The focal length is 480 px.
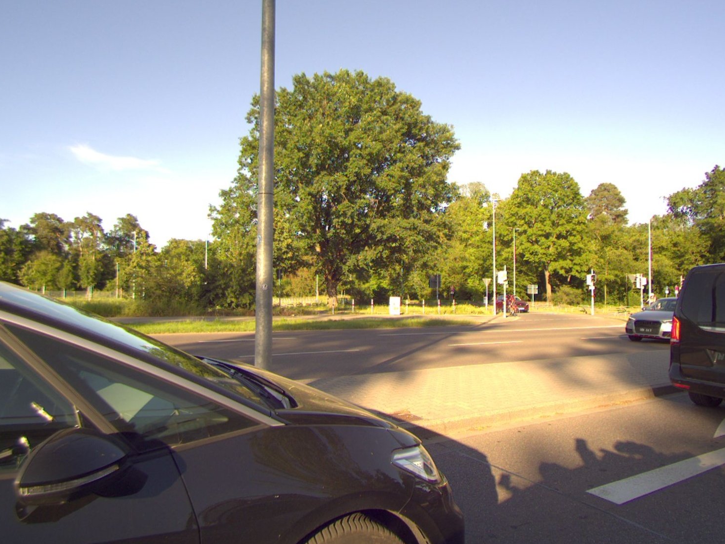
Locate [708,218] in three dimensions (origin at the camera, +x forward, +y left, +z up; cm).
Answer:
(7968, -5381, 801)

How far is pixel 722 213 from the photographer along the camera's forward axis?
265 ft

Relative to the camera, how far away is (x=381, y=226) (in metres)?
38.9

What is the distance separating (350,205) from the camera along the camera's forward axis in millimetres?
36805

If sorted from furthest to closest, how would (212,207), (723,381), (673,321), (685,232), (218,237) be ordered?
(685,232), (212,207), (218,237), (673,321), (723,381)

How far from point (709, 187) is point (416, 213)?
67.2 meters

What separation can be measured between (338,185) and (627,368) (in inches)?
1238

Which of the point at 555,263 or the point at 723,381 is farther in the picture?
the point at 555,263

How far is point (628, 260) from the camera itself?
76.4 metres

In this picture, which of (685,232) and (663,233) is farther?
(663,233)

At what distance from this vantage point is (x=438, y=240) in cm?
4348

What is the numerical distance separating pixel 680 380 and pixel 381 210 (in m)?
41.3

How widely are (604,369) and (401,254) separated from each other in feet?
136

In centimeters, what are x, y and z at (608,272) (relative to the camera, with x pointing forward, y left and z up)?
(7721, -3758, -14)

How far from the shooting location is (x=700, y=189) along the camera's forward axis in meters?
83.0

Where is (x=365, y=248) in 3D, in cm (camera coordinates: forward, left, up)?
(4505, -23, 211)

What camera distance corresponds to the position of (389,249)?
1898 inches

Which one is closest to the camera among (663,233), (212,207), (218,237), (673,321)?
(673,321)

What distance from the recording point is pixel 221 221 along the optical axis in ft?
136

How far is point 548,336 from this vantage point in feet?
50.5

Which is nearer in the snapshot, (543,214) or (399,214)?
(399,214)

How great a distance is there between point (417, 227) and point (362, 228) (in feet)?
31.3

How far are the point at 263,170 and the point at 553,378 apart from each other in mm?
5074
